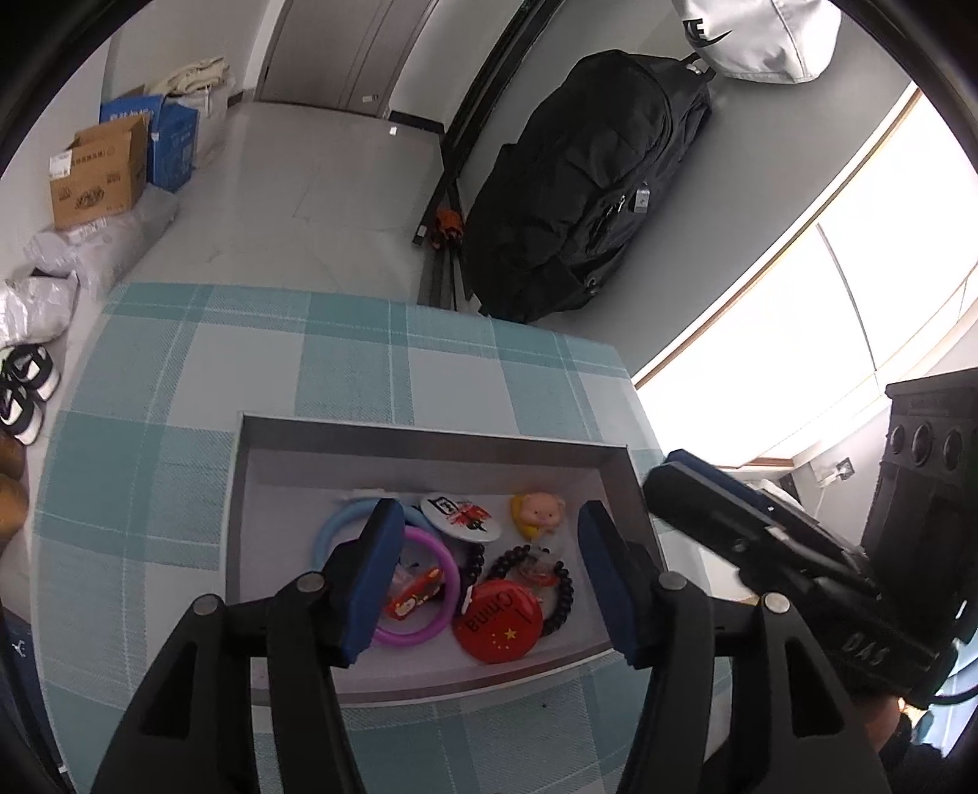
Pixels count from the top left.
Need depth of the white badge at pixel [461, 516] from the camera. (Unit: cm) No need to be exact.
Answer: 17 cm
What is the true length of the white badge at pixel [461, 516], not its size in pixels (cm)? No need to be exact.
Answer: 4 cm
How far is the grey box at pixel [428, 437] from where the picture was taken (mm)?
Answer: 145 mm
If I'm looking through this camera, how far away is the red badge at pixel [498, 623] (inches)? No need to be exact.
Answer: 6 in
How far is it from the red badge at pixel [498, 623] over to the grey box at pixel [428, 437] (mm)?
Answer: 93 mm
